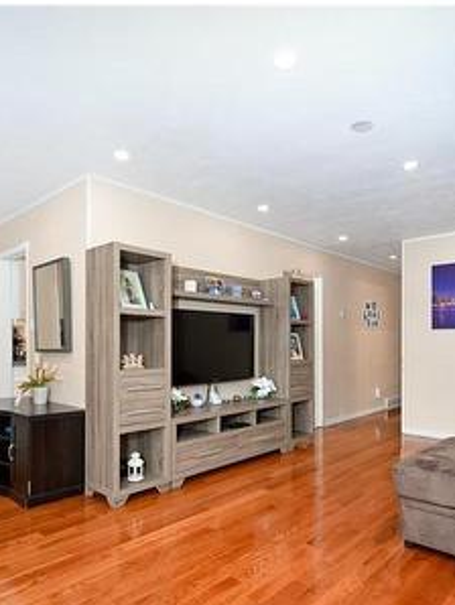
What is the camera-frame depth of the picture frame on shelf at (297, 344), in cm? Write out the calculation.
Opposite edges: (295, 331), (297, 360)
True size parallel to the image plane ≈ 34.0 cm
Size in pixels = sqrt((297 - 295)^2 + (360 - 331)^2) = 29 px
Focal length ≈ 410 px
Depth = focal length * true size / size in pixels = 410 * 34.0 / 29 = 480.7 cm
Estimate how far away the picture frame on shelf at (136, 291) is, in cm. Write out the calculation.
Opposite edges: (134, 269), (134, 309)
True size parallel to the image plane ≈ 31.6 cm
Size in pixels = 309 - 269 = 40 px
Depth = focal length * true size / size in pixels = 410 * 31.6 / 40 = 323.9 cm
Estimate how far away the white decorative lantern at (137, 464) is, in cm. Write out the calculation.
Opposite edges: (136, 450), (135, 482)
True size parallel to the image plane ≈ 25.4 cm
Size in pixels = sqrt((136 - 135)^2 + (482 - 450)^2) = 32 px
Depth = focal length * true size / size in pixels = 410 * 25.4 / 32 = 325.4 cm
